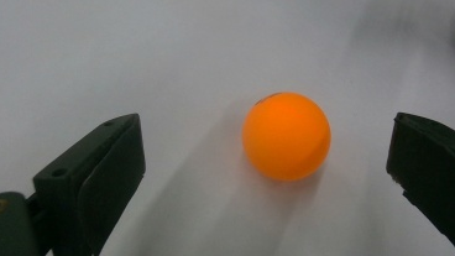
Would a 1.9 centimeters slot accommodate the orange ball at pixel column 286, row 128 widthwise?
no
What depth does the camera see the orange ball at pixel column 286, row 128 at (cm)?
11.0 centimeters
